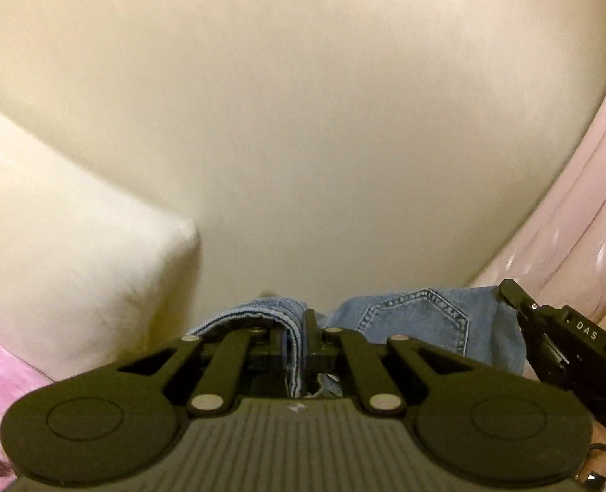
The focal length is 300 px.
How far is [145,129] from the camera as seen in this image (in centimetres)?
37.7

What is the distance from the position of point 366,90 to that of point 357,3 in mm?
143

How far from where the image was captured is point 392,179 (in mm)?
468

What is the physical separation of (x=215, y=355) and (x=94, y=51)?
1.599 feet

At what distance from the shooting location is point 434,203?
19.58 inches

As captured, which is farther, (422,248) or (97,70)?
(422,248)

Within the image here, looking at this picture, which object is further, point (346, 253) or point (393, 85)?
point (346, 253)

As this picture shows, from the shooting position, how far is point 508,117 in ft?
1.394

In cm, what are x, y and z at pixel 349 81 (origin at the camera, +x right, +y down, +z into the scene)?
(6.8, -23.8, 39.0)

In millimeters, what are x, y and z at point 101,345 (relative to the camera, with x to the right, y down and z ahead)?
(-289, 143, 349)

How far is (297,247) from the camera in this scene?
0.502 metres

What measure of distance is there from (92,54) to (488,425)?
547 millimetres

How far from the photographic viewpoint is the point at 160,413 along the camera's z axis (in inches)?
2.06

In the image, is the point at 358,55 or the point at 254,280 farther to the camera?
the point at 254,280

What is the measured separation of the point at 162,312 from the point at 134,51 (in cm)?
45.6

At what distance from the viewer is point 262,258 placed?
0.502 m

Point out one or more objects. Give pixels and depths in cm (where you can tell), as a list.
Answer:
- cream cushion (78,267): 29.9 cm
- stitched back pocket (417,321)
- cream wall (303,124): 41.2 cm

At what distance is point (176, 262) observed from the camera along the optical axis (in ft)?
1.272
